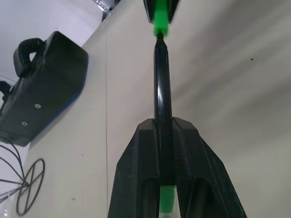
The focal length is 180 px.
Q: Compare the depth of pixel (17,95) and the black shaft at (162,86); which is closer to the camera?
A: black shaft at (162,86)
Q: In terms of distance from the camera, does pixel (59,127) exceed pixel (278,114)?
A: Yes.
Q: Which is closer to the camera if you compare pixel (167,88) and pixel (80,72)?
A: pixel (167,88)
Q: Looking at this photo, what's the depth of pixel (24,137) in cm? Roughly is fine. Just the number.
A: 58
